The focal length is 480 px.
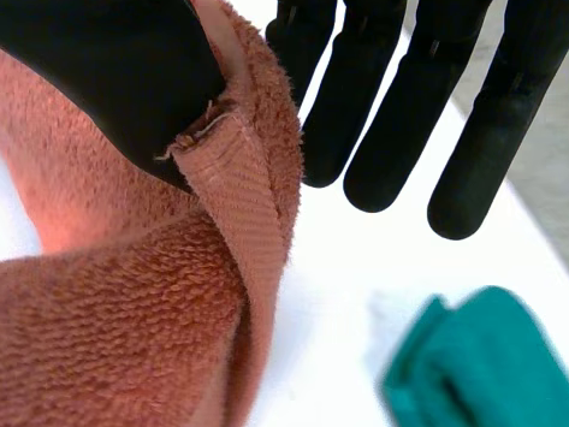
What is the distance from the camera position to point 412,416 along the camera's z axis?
1.117 feet

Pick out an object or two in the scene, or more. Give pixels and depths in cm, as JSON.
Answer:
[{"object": "teal cloth", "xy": [497, 408], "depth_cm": 31.7}]

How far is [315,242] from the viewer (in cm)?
40.9

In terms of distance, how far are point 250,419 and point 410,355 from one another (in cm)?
14.9

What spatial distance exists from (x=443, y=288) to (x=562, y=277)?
0.923 feet

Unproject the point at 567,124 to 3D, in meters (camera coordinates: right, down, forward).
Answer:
(0.374, -0.118, 0.605)

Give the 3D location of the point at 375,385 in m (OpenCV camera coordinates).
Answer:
(0.073, 0.138, 0.373)

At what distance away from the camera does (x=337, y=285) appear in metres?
0.399

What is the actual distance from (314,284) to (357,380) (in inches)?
3.25

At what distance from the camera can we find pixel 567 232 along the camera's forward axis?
645 mm

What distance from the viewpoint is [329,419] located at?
0.337 meters

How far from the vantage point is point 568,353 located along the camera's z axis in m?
0.552

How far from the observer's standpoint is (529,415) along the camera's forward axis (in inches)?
13.69

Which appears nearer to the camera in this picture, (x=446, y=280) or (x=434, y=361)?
(x=434, y=361)

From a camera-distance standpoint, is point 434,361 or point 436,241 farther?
point 436,241

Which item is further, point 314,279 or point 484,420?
point 314,279

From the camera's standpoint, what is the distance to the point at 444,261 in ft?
1.633

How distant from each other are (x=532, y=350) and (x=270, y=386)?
0.259m
